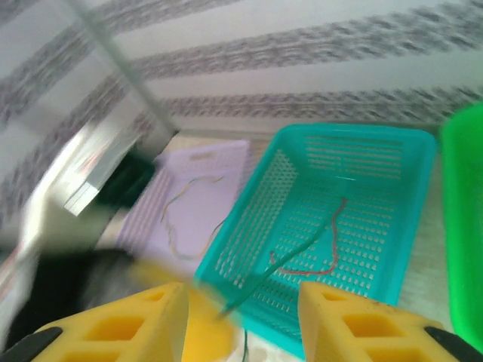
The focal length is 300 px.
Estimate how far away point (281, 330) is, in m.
0.352
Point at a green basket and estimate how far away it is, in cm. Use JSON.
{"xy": [462, 132], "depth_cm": 43.5}
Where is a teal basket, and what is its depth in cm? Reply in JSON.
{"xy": [314, 165], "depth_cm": 58.5}
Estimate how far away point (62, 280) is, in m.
0.131
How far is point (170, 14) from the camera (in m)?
0.602
